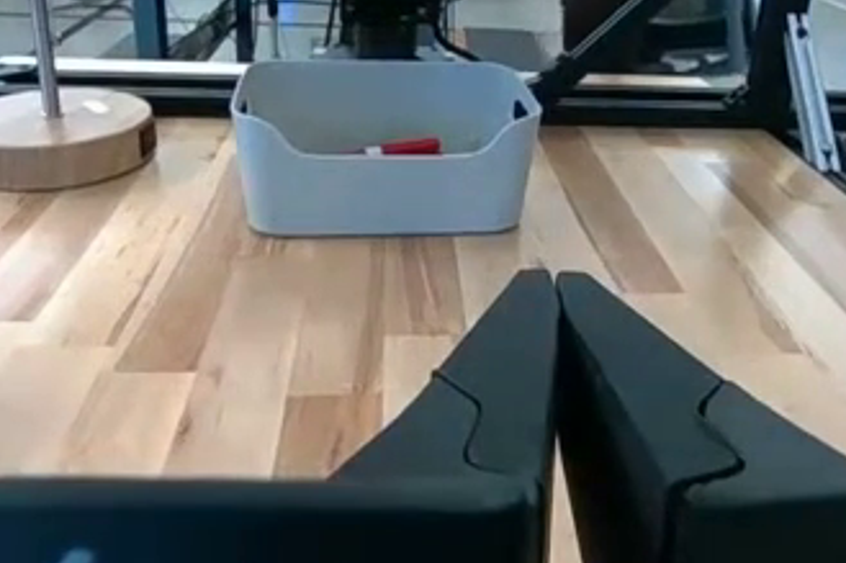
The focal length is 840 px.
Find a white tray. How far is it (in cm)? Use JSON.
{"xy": [315, 109], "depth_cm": 63.6}
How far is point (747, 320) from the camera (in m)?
0.468
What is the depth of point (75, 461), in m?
0.335
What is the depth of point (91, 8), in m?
3.644
